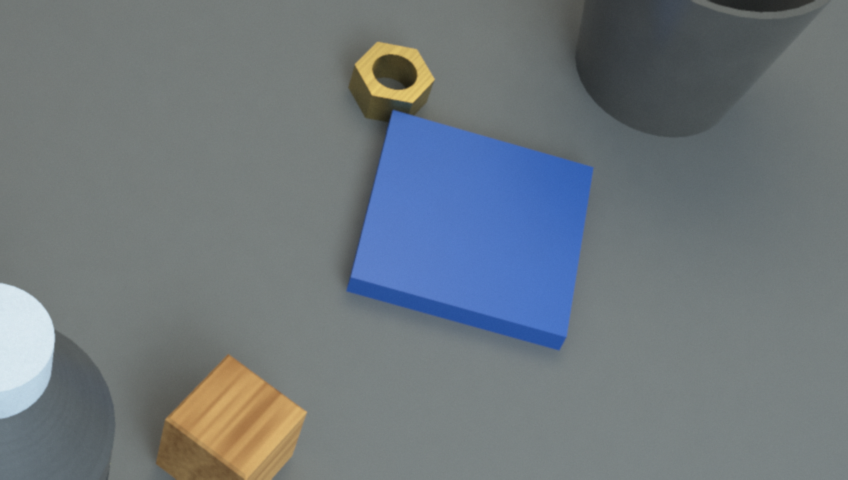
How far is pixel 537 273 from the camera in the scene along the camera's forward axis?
0.63m

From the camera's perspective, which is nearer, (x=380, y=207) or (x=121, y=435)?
(x=121, y=435)

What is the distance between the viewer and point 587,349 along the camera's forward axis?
2.050ft

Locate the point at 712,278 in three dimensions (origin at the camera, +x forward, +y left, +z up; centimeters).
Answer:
(65.4, -10.4, -1.4)

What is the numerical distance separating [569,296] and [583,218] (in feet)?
0.11

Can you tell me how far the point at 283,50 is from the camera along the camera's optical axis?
0.67 metres

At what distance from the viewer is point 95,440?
454mm

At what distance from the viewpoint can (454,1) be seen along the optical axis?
2.310 ft

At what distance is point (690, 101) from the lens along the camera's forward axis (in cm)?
66.4

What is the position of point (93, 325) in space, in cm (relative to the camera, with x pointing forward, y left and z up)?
(58.8, 10.7, -2.8)

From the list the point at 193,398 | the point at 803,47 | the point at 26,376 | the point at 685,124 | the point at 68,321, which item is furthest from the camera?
the point at 803,47

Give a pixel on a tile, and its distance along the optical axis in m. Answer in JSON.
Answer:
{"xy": [473, 231], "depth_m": 0.632}

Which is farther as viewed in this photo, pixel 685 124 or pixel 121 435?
pixel 685 124

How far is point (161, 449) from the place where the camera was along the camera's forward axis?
555 millimetres

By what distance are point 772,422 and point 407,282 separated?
13.5 centimetres

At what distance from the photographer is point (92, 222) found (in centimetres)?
61.0

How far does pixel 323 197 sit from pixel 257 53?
2.63 inches

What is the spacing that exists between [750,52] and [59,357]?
0.29 meters
